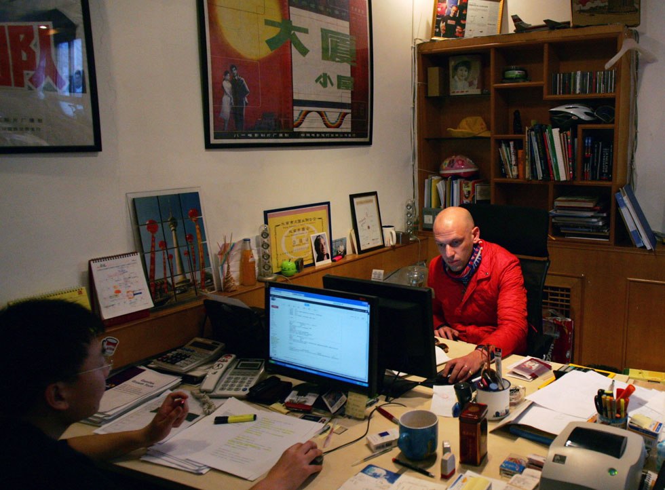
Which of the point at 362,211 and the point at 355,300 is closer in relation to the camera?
the point at 355,300

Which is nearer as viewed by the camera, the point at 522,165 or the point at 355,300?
the point at 355,300

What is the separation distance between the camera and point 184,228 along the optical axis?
2.60 meters

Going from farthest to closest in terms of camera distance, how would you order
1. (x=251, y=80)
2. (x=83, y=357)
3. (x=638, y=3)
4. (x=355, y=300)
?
(x=638, y=3), (x=251, y=80), (x=355, y=300), (x=83, y=357)

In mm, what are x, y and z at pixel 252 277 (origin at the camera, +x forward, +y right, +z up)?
(2869, -399, -160)

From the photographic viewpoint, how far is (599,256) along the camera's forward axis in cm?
356

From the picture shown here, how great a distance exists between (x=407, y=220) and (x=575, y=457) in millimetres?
2892

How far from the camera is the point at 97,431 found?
185 cm

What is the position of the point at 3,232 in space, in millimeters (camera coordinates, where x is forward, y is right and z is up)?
(2043, -1163, 44)

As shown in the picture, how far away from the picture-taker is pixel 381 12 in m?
3.73

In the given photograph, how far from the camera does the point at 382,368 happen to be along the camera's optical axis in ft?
6.52

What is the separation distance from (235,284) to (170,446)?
114cm

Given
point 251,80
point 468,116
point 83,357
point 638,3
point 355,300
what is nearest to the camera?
point 83,357

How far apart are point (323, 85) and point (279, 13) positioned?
0.48 metres

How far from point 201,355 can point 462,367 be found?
1.05 meters

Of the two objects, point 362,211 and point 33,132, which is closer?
point 33,132

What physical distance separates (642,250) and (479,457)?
7.93 feet

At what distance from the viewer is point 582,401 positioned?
6.01 feet

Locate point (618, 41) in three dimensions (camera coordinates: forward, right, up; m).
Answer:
(3.43, 1.69, 1.20)

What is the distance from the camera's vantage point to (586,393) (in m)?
1.89

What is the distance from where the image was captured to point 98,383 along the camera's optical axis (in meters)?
1.35

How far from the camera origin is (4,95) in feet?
6.61

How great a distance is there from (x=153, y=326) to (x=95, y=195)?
1.91 feet
